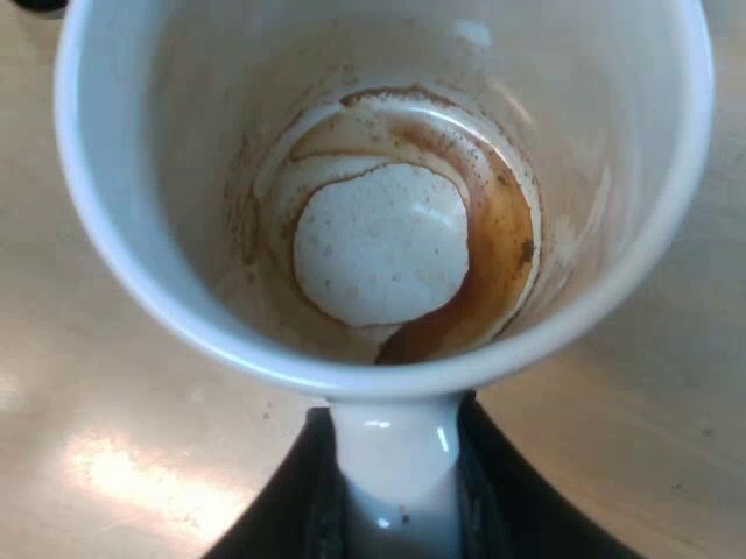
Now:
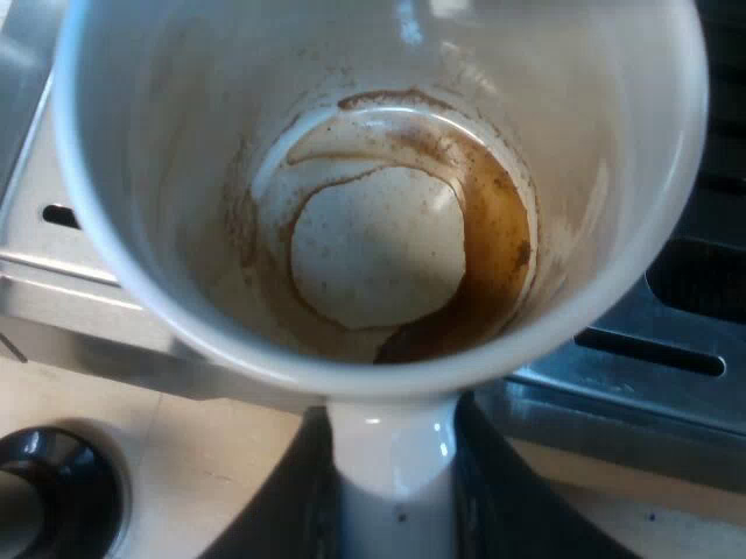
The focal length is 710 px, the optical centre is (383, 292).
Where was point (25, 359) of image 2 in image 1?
out of view
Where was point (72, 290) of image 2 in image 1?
out of view
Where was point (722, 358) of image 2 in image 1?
out of view
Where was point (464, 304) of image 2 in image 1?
moved
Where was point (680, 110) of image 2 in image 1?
moved
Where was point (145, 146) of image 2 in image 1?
moved
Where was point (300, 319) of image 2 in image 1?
moved
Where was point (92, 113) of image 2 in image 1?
moved
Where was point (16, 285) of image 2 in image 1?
out of view
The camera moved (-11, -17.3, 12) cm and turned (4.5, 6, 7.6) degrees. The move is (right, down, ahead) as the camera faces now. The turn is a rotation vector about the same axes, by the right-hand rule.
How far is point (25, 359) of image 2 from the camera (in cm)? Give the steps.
Same point in image 1: out of view, so can't triangulate
Estimated depth ≈ 22.8 cm
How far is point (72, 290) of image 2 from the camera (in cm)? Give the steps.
Same point in image 1: out of view, so can't triangulate
Estimated depth ≈ 19.3 cm
